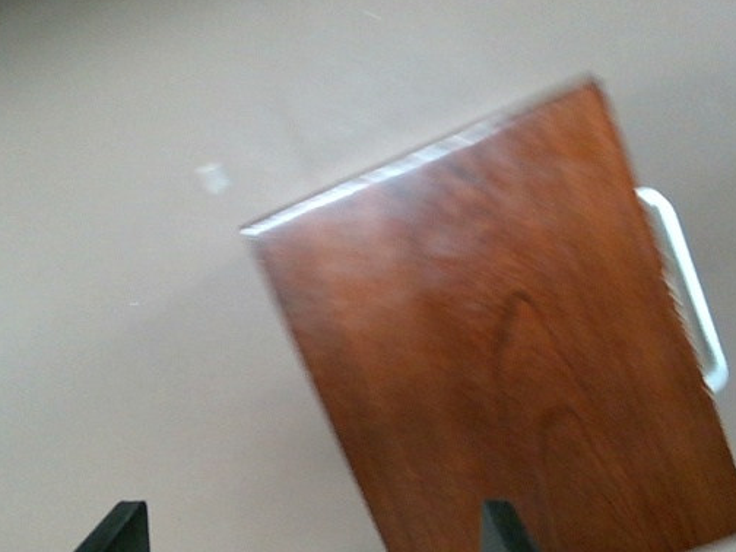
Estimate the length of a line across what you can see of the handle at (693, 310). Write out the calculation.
True size: about 22.5 cm
Edge pixels: (651, 188), (721, 390)
Size in pixels = sqrt((721 - 651)^2 + (390 - 188)^2) = 214 px
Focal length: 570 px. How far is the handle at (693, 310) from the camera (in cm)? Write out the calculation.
Depth = focal length * true size / size in pixels = 570 * 22.5 / 214 = 59.9 cm
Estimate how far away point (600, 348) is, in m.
0.387
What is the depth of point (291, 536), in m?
0.653
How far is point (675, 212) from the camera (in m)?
0.568
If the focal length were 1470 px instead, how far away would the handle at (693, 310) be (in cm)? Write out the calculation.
Depth = focal length * true size / size in pixels = 1470 * 22.5 / 214 = 154.6 cm
